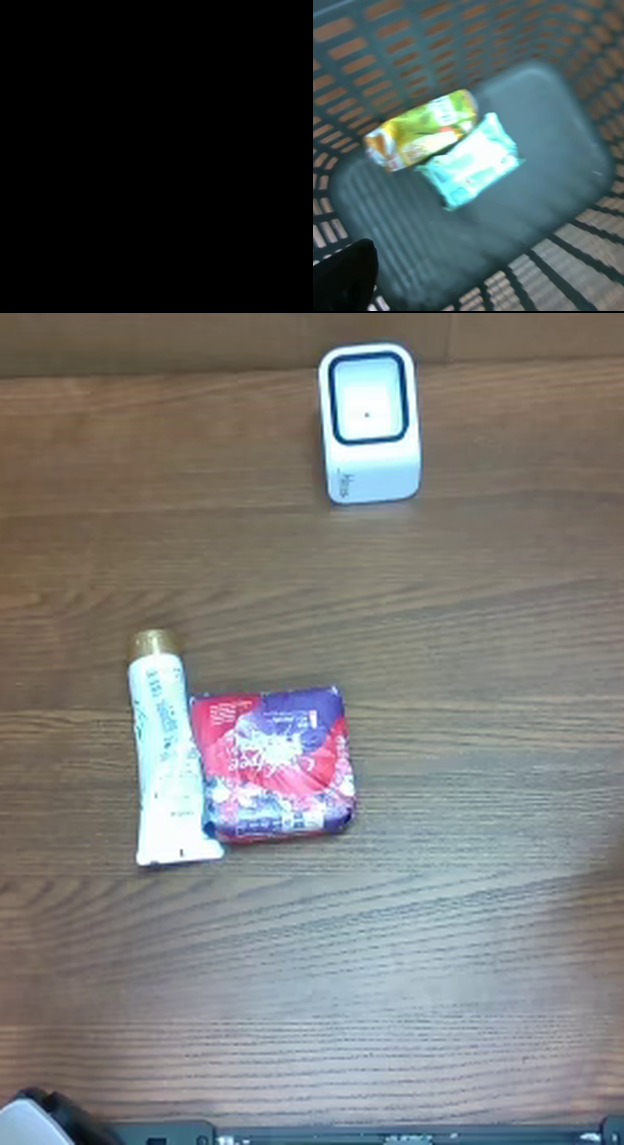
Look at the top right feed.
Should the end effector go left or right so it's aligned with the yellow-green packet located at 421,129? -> left
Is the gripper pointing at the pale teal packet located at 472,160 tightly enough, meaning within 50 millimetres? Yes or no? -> No.
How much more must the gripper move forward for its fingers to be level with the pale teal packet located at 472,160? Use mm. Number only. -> 250
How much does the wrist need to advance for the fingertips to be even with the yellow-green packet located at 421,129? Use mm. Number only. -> 249
